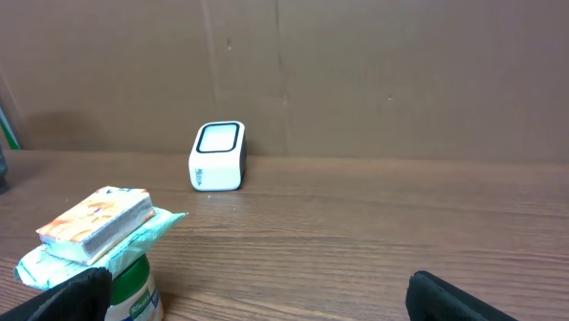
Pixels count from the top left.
**Question:** Please report the left/right offset of the teal packet at (43, 269) from the gripper. Answer in a sentence.
**Answer:** I need to move sideways to line up with the teal packet at (43, 269), and the move is 16.5 centimeters to the left.

**Question:** Approach-axis distance from fingertips to the teal packet at (43, 269), please. Answer in a sentence.
**Answer:** Along the gripper's pointing direction, the teal packet at (43, 269) lies ahead of the fingertips by 10.8 centimeters.

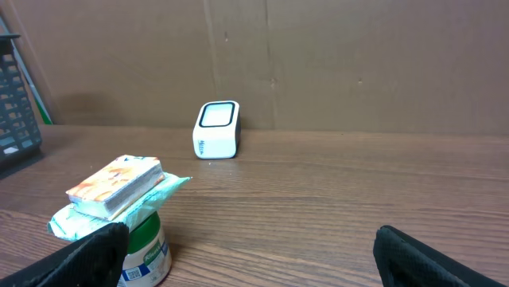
**Question:** Please report the left/right offset of the teal packet at (71, 224) from the gripper. Answer in a sentence.
**Answer:** I need to move sideways to line up with the teal packet at (71, 224), and the move is 16.5 centimeters to the left.

**Question:** Approach-axis distance from fingertips to the teal packet at (71, 224), please. Answer in a sentence.
**Answer:** Along the gripper's pointing direction, the teal packet at (71, 224) lies ahead of the fingertips by 10.8 centimeters.

